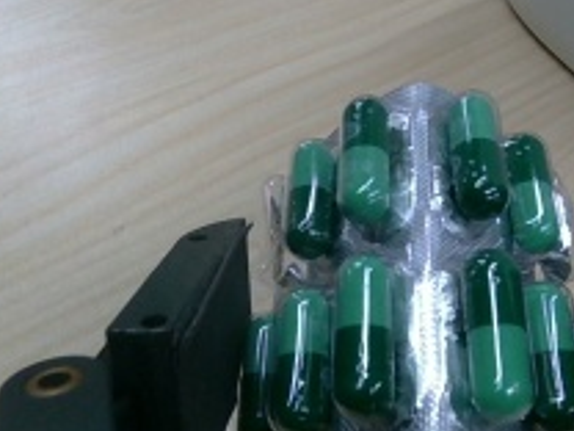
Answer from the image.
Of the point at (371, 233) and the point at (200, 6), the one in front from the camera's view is the point at (371, 233).
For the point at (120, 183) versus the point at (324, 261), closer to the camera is the point at (324, 261).
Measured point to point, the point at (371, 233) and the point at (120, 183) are 132 millimetres apart.
